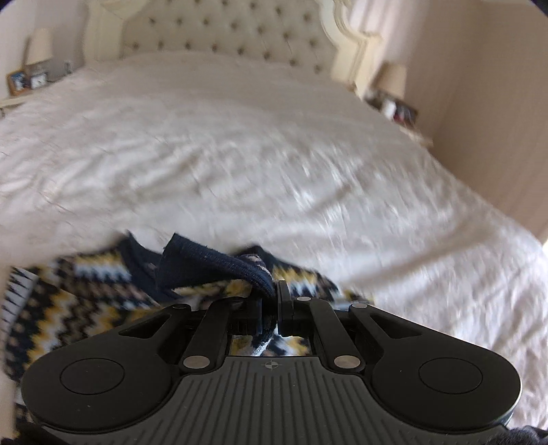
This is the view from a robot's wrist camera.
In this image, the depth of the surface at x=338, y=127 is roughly 0.839 m.
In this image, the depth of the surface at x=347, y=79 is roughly 1.434 m.
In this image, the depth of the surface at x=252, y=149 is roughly 0.571 m.
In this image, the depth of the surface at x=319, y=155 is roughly 0.630 m.
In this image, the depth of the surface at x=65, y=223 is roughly 0.286 m.
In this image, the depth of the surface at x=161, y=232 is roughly 0.330 m.
